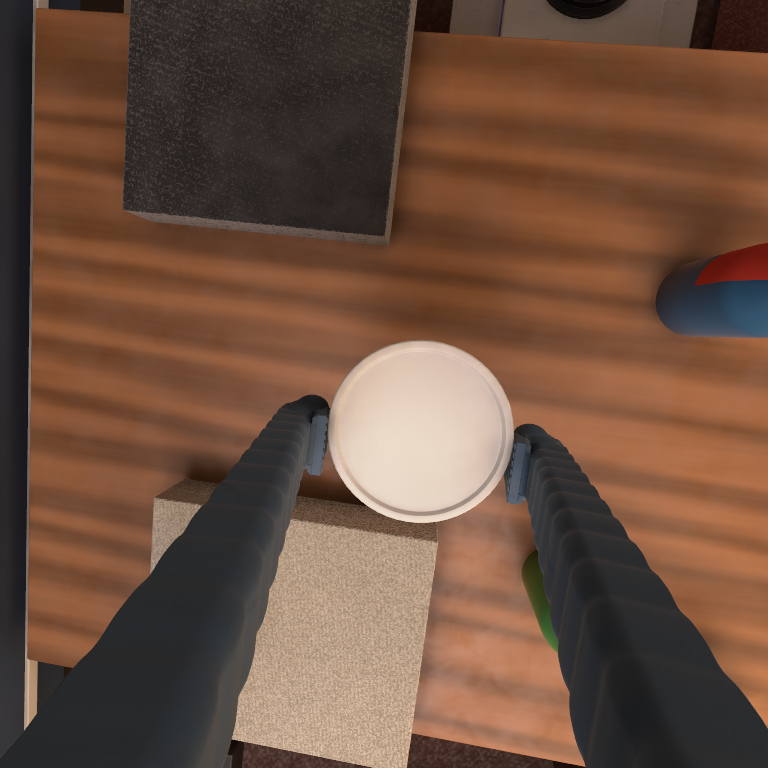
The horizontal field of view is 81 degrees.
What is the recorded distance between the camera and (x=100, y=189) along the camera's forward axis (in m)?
0.446

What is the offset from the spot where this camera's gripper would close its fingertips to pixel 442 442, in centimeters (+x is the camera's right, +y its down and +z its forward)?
(1.4, -0.5, -2.6)

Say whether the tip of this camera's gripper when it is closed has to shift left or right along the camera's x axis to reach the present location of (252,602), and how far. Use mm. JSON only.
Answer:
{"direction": "left", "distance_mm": 51}

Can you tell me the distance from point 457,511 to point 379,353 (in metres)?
0.109

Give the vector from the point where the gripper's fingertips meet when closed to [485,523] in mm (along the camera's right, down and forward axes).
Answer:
(80, 99, 149)

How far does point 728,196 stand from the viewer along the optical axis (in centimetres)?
39.2

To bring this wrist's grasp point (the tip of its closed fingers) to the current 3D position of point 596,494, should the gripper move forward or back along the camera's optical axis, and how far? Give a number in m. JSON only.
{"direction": "back", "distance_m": 0.115}

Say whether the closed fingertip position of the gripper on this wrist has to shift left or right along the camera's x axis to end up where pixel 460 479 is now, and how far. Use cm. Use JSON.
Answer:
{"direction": "right", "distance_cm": 2.5}

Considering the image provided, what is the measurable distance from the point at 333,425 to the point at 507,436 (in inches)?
4.18

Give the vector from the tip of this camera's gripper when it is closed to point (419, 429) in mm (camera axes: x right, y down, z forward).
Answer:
(0, -13, -26)

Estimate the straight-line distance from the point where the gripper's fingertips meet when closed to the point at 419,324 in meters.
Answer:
0.165

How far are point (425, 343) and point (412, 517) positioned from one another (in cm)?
10.9

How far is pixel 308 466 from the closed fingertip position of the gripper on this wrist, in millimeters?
75

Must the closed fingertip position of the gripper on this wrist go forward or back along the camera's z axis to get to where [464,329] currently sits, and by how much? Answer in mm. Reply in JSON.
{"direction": "forward", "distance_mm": 128}

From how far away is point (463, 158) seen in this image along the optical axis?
0.409 meters

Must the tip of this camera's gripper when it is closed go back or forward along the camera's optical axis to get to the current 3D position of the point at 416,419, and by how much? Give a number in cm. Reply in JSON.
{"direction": "back", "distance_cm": 2.7}

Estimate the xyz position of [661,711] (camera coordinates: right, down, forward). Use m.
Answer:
(0.045, 0.053, 0.072)

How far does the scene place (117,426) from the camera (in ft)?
1.558

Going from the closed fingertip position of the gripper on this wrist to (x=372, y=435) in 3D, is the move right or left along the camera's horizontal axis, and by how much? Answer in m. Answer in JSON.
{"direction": "left", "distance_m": 0.029}

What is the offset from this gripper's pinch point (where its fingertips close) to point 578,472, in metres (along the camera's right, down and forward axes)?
(0.072, 0.001, -0.085)
